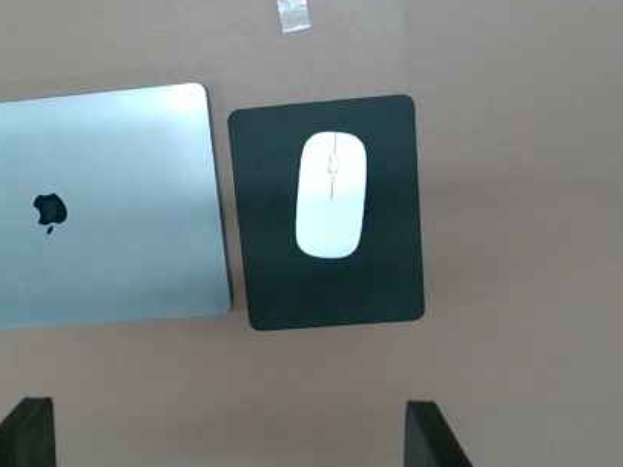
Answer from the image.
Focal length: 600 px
| point (372, 444) camera depth | 608 mm |
| lens-to-mouse located at (330, 194) distance | 524 mm |
| point-to-point distance the mouse located at (330, 194)–point (330, 243) | 45 mm |
| real distance point (299, 97) to point (372, 444) | 346 mm |
